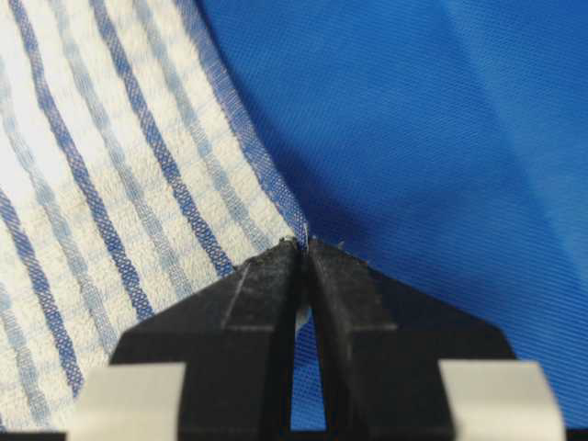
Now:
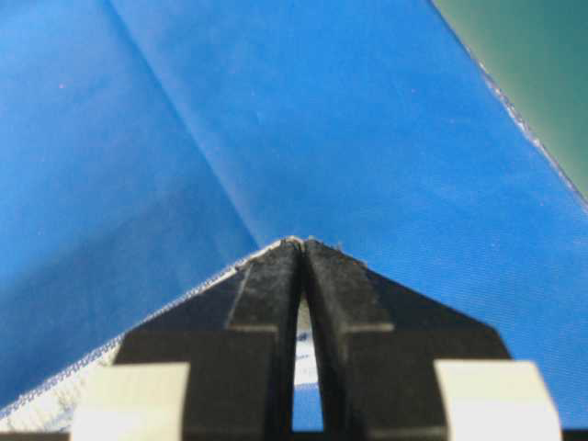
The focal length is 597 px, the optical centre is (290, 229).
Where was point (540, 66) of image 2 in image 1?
out of view
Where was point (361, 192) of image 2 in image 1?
out of view
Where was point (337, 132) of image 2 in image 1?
out of view
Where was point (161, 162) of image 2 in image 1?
out of view
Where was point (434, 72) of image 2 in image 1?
out of view
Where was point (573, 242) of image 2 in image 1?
out of view
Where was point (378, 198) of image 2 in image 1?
out of view
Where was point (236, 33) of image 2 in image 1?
out of view
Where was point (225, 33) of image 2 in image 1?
out of view
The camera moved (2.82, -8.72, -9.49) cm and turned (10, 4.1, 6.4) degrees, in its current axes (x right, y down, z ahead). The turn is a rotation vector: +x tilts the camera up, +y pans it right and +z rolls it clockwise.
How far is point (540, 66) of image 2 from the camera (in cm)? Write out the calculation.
Match in image 1: out of view, so can't triangulate
Depth by eye ≈ 36.5 cm
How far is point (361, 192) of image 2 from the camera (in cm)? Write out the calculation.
Match in image 1: out of view, so can't triangulate
Depth by eye ≈ 33.3 cm
